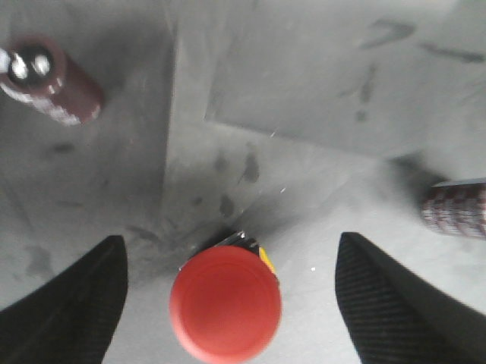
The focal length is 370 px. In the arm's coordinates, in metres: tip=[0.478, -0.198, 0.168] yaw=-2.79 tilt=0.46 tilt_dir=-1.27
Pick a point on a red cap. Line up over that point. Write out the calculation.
Red cap: pixel (225, 307)
Going straight down, the gripper lands at: (232, 251)
Error right in the picture ≈ -0.002 m
Error up in the picture ≈ -0.018 m
Picture right, in the arm's axes = (cos(yaw), sin(yaw)) = (cos(-2.79), sin(-2.79)) = (-0.939, -0.344)
Picture up, in the arm's axes = (-sin(yaw), cos(yaw)) = (0.344, -0.939)
Move = error right × picture right + error up × picture up = -0.002 × (-0.939, -0.344) + (-0.018) × (0.344, -0.939) = (-0.004, 0.018) m
Target = tip + move = (0.478, -0.198) + (-0.004, 0.018) = (0.474, -0.180) m
Length of the move = √((-0.004)² + 0.018²) = 0.018 m
Lined up before the move (within 0.02 m)? 0.018 < 0.02, so yes
